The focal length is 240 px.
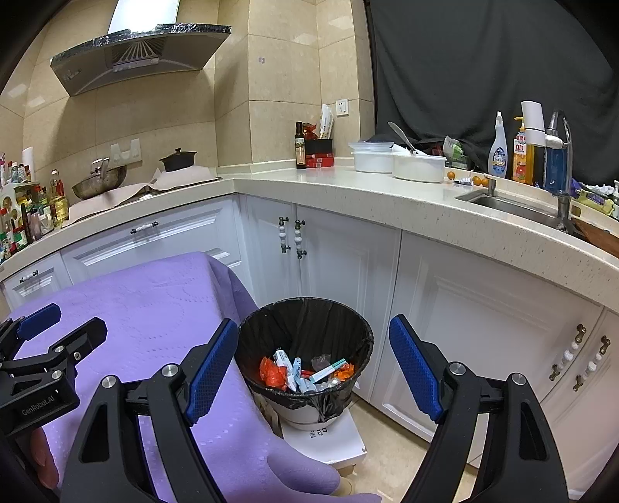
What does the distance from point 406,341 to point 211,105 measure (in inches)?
64.48

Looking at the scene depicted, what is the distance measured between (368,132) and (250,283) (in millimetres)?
970

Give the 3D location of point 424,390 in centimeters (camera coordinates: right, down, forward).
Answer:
(4.1, 4.8, 7.2)

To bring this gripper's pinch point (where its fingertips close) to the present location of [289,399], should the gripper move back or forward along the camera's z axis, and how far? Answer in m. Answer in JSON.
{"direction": "forward", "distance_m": 0.189}

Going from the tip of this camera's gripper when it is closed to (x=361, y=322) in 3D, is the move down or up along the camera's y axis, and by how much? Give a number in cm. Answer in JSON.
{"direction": "down", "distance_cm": 9.1}

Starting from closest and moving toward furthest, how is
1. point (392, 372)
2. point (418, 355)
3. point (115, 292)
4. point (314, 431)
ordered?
point (418, 355), point (115, 292), point (314, 431), point (392, 372)

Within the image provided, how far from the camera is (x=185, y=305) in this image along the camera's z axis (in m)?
0.33

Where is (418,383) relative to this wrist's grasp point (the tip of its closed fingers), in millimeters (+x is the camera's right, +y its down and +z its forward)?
(40, 11, -52)

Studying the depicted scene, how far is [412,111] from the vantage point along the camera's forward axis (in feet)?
2.75

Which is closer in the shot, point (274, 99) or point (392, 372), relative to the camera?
point (392, 372)

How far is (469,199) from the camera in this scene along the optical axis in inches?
18.16

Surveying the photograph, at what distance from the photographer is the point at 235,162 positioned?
3.774 feet

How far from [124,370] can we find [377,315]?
53.5 centimetres

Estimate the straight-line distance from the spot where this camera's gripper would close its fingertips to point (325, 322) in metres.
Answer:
0.42

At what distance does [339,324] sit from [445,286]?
24.6cm

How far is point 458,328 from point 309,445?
42.2 cm

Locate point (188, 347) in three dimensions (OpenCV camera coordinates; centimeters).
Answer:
(-15.2, 10.6, 24.7)

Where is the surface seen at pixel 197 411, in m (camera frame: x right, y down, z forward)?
(-0.039, 0.051, 0.062)

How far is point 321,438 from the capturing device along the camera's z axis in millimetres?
449

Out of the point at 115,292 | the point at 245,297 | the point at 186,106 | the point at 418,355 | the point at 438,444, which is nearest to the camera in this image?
the point at 438,444

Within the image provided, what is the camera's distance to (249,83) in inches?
33.49

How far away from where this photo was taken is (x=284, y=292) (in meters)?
0.91

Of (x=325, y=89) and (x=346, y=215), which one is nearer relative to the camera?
(x=346, y=215)

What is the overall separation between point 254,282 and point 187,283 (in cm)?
73.7

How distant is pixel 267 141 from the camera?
102.2 cm

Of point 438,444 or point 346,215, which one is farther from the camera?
point 346,215

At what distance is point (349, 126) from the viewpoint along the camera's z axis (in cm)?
106.3
